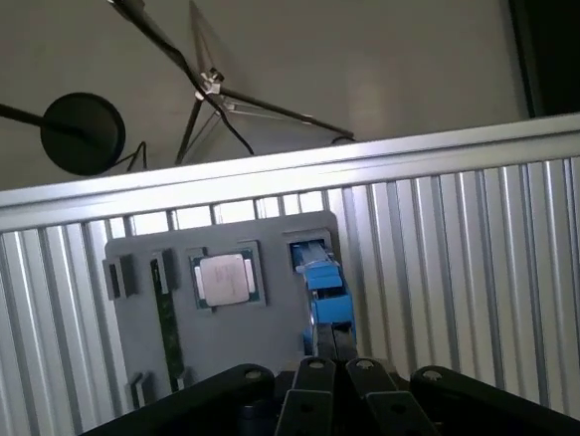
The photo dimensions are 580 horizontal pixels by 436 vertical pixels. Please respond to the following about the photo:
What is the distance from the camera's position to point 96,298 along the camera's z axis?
35.9 cm

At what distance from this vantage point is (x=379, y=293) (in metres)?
0.353

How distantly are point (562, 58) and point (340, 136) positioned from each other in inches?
25.69

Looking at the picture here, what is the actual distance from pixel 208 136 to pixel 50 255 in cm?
82.5

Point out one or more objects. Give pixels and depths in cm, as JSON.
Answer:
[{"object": "disk", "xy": [320, 280], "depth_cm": 20.4}]

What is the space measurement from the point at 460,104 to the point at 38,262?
113.2 centimetres

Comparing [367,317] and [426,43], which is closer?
[367,317]

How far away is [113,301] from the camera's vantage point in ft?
1.156

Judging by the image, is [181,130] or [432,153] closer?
[432,153]

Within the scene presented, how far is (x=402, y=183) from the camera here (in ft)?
1.152

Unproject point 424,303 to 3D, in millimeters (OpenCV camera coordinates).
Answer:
(122, 77, 353)

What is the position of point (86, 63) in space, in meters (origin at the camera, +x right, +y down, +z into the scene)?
(-0.600, -0.456, 1.169)

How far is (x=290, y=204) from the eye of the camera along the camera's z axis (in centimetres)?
35.3

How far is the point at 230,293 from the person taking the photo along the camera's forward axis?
0.338 m

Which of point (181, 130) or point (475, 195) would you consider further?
point (181, 130)

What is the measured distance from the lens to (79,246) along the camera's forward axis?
35.8 centimetres

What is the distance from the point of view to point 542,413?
0.092 m

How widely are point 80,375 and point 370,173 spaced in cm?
32.2
